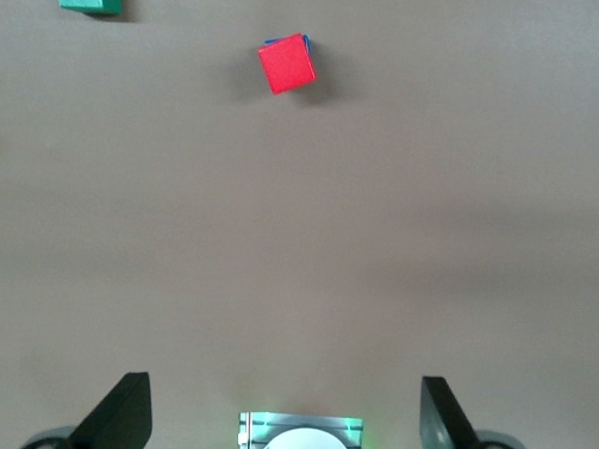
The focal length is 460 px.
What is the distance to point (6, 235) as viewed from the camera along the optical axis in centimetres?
65.6

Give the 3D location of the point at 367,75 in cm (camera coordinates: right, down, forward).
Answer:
(8.5, -18.6, 57.1)

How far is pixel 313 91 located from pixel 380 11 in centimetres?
12.4

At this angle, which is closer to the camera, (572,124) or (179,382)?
(572,124)

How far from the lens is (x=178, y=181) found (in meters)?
0.623

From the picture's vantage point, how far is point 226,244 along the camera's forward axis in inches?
25.50

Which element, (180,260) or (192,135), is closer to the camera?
(192,135)

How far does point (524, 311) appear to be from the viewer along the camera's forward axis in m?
0.661

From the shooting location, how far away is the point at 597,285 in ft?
2.113

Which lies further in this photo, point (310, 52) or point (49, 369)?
point (49, 369)

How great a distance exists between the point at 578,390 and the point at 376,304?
356 millimetres

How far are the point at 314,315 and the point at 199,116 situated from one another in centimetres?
32.1

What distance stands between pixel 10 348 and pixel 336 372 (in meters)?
0.495

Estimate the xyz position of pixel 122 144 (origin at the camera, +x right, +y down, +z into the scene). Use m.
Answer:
(-0.231, -0.104, 0.611)

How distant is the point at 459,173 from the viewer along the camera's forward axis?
60.4 cm

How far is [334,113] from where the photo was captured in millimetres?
587

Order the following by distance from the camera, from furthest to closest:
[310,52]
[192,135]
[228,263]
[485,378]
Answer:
[485,378], [228,263], [192,135], [310,52]

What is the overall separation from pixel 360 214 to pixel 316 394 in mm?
298

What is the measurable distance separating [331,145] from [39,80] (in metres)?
0.377

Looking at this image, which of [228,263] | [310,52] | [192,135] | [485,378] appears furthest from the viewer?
[485,378]

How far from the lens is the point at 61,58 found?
58.0 centimetres

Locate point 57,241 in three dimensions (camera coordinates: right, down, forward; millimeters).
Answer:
(-337, 23, 656)

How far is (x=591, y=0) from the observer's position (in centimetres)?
53.2
